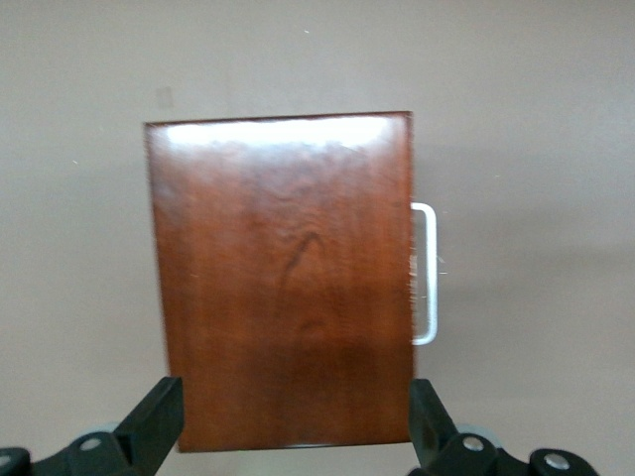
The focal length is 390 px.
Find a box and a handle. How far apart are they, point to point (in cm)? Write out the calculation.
Box: pixel (283, 278), depth ≈ 38.4 cm
Handle: pixel (432, 274), depth ≈ 59.4 cm
Offset across the image ≈ 21.0 cm
Depth offset = 59.4 − 38.4 = 21.0 cm
Total distance = √(offset across the image² + depth offset²) = √(21.0² + 21.0²) = 29.7 cm
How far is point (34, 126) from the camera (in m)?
0.57
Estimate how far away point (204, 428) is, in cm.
40.4
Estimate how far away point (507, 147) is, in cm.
57.1
